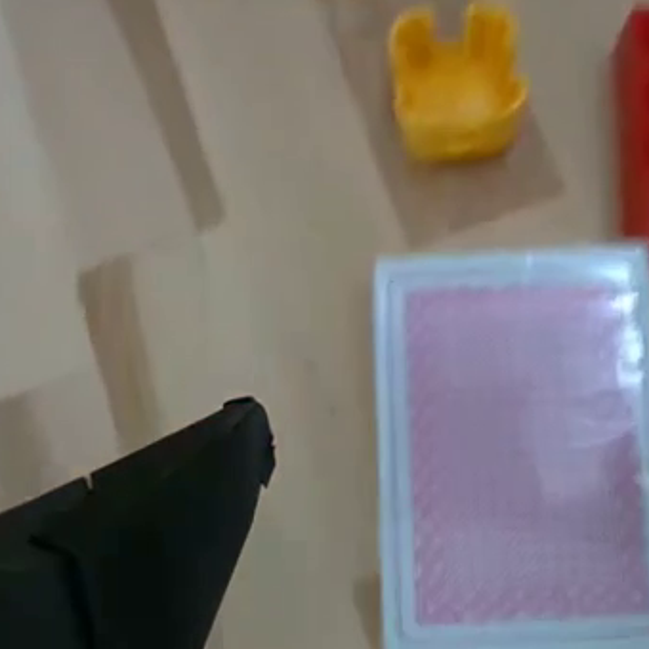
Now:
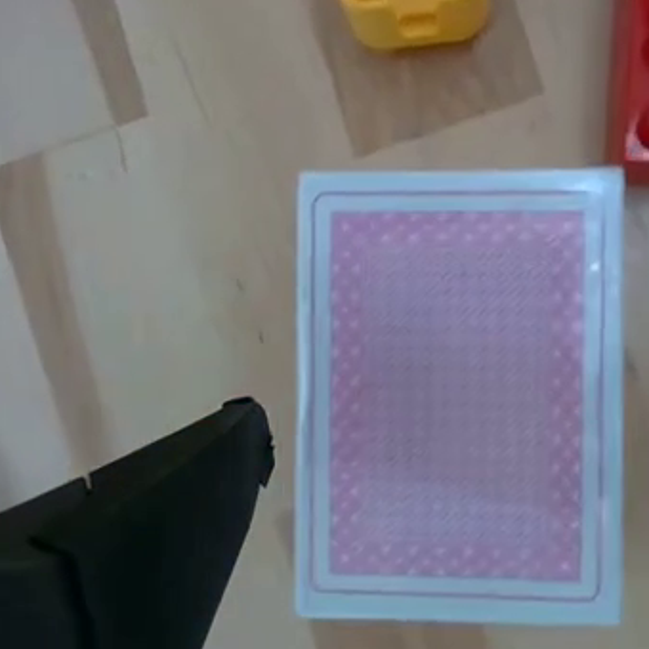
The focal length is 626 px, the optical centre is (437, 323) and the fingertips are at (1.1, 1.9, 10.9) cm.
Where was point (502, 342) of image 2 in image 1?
[561, 396]
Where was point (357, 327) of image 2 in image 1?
[432, 388]
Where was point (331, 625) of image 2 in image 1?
out of view
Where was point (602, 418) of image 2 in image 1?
out of view
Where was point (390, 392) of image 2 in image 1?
[463, 445]
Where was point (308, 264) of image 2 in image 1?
[385, 335]
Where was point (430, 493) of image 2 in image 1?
[506, 538]
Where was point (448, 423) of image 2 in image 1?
[517, 471]
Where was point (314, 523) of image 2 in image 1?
[400, 577]
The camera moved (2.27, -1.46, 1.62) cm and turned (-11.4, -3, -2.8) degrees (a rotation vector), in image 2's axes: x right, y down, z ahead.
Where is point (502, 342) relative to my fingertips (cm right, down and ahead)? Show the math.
Match in image 1: (561, 396)
Lens distortion: small
Corrected for the turn = (561, 396) rotated by (11.4, 3, 2.8) degrees = (594, 278)
Parallax in x = 594 − 502 = 92 px
Pixels from centre = 594 − 437 = 157 px
Depth = (focal length × move right − pixels from centre × move ahead) ÷ parallax = (626 × 2.27 − 157 × 1.62) ÷ 92 = (1421.02 − 254.34) ÷ 92 = 1166.68 ÷ 92 = 12.7 cm
Right of the camera = (x − centre x) × depth ÷ focal length = (502 − 437) × 12.7 ÷ 626 = 1.3 cm
Down from the camera = (y − centre y) × depth ÷ focal length = (342 − 323) × 12.7 ÷ 626 = 0.4 cm
Offset = (right, down, depth) − fingertips = (1.3, 0.4, 12.7) − (1.1, 1.9, 10.9) = (0.2, -1.5, 1.8) cm
Would closing now pinch that exact spot? no
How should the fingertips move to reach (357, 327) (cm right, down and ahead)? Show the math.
Match in image 1: (432, 388)
Lens distortion: small
Corrected for the turn = (432, 388) rotated by (11.4, 3, 2.8) degrees = (465, 264)
Parallax in x = 465 − 357 = 108 px
Pixels from centre = 465 − 437 = 28 px
Depth = (focal length × move right − pixels from centre × move ahead) ÷ parallax = (626 × 2.27 − 28 × 1.62) ÷ 108 = (1421.02 − 45.36) ÷ 108 = 1375.66 ÷ 108 = 12.7 cm
Right of the camera = (x − centre x) × depth ÷ focal length = (357 − 437) × 12.7 ÷ 626 = -1.6 cm
Down from the camera = (y − centre y) × depth ÷ focal length = (327 − 323) × 12.7 ÷ 626 = 0.1 cm
Offset = (right, down, depth) − fingertips = (-1.6, 0.1, 12.7) − (1.1, 1.9, 10.9) = (-2.7, -1.8, 1.8) cm
Would closing now pinch that exact spot? no
